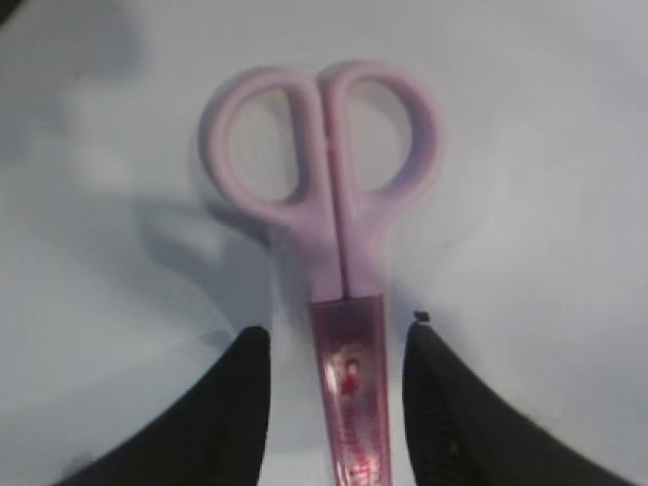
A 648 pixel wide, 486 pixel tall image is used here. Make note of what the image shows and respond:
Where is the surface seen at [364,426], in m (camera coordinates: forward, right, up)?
(0.130, 0.010, -0.045)

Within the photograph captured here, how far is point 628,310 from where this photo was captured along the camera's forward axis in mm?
136

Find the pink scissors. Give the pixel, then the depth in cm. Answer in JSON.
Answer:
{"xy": [328, 201], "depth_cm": 11.7}

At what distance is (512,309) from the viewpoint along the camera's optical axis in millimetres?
134

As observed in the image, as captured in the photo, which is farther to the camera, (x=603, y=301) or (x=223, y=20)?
(x=603, y=301)

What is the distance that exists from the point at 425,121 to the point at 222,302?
0.215 ft

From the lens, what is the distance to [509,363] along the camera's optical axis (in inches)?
5.38

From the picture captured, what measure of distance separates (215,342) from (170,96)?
60 mm

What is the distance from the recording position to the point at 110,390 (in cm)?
13.0

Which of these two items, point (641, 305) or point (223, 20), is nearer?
point (223, 20)

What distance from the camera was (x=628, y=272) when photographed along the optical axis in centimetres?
13.4

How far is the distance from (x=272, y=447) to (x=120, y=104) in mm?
92

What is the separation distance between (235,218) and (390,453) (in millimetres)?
74

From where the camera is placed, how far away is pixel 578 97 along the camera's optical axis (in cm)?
12.3

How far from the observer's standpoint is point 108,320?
12.7 centimetres

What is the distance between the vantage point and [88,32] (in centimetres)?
11.3

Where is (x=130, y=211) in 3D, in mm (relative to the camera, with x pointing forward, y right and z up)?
(121, -45, 7)

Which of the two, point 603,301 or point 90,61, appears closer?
point 90,61
